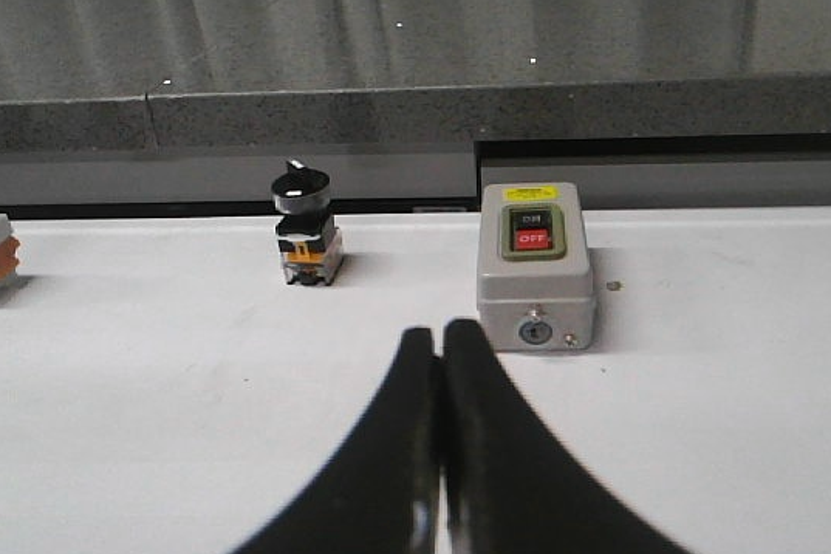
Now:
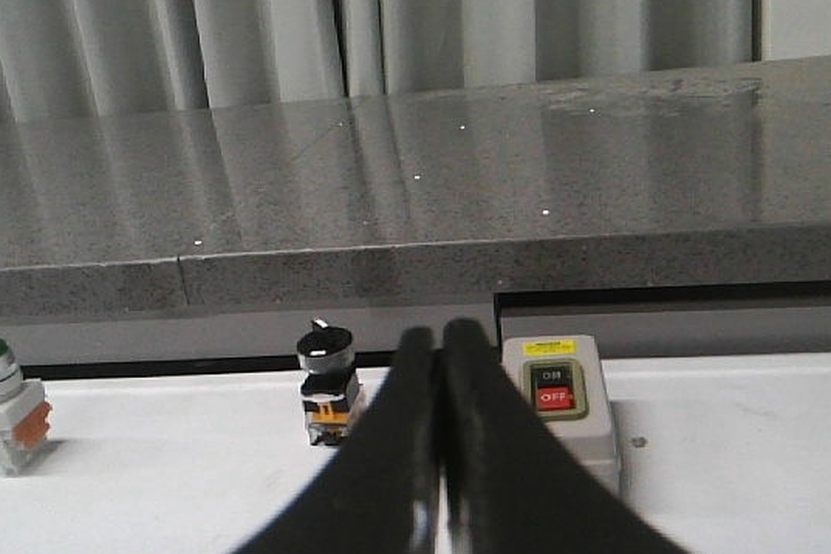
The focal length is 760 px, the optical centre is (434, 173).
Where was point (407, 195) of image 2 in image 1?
[388, 42]
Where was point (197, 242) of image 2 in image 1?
[166, 81]
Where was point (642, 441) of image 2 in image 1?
[618, 285]
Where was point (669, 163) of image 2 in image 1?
[663, 15]
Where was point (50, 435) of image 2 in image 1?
[20, 271]
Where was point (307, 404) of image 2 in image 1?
[282, 244]
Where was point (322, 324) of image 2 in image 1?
[298, 165]
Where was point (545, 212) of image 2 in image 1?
[532, 60]
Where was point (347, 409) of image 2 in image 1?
[323, 249]
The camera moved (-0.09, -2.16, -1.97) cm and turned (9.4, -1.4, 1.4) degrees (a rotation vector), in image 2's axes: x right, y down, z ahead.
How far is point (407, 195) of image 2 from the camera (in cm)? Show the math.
Match in image 1: (388, 42)
Lens distortion: small
With the camera's turn undone = (388, 42) rotated by (-9.4, 1.4, -1.4) degrees = (406, 169)
Disparity in y = 169 − 195 = -26 px
Pixels from centre = 169 − 173 = -4 px
Depth = (focal length × move down − pixels from centre × move ahead) ÷ disparity = (760 × (-2.16) − (-4) × (-1.97)) ÷ (-26) = (-1641.6 − 7.88) ÷ (-26) = -1649.48 ÷ (-26) = 63.4 cm
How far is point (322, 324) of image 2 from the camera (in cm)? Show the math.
Match in image 1: (298, 165)
Lens distortion: small
With the camera's turn undone = (298, 165) rotated by (-9.4, 1.4, -1.4) degrees = (317, 294)
Disparity in y = 294 − 324 = -30 px
Pixels from centre = 294 − 173 = 121 px
Depth = (focal length × move down − pixels from centre × move ahead) ÷ disparity = (760 × (-2.16) − 121 × (-1.97)) ÷ (-30) = (-1641.6 − (-238.37)) ÷ (-30) = -1403.23 ÷ (-30) = 46.8 cm
